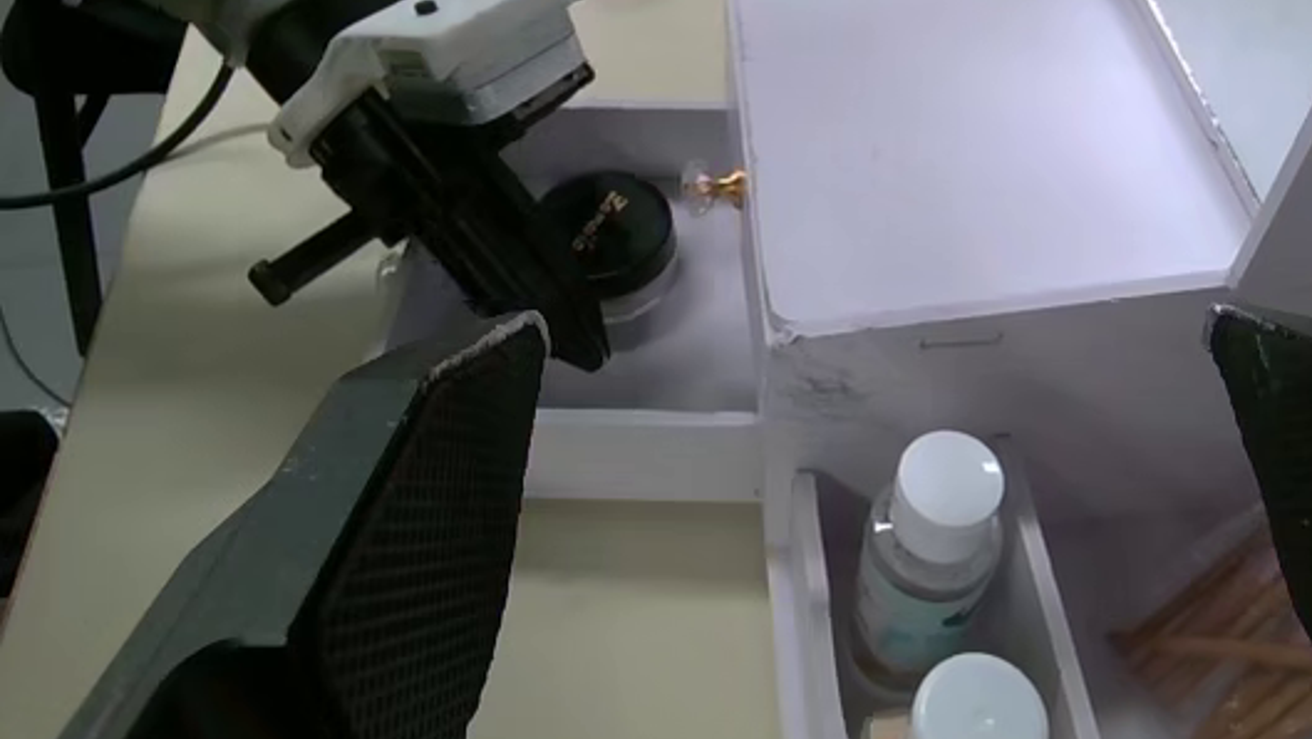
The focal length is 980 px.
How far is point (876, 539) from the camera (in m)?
0.227
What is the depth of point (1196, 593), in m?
0.279
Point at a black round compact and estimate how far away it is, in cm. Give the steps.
Position in the image: (613, 216)
Opposite edges: (588, 174), (659, 302)
Apparent size = sqrt((659 - 588)^2 + (302 - 174)^2) = 146 px
Real size: about 5.4 cm
Distance from the camera = focal length * real size / apparent size = 980 * 5.4 / 146 = 36.2 cm
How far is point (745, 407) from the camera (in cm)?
33.2
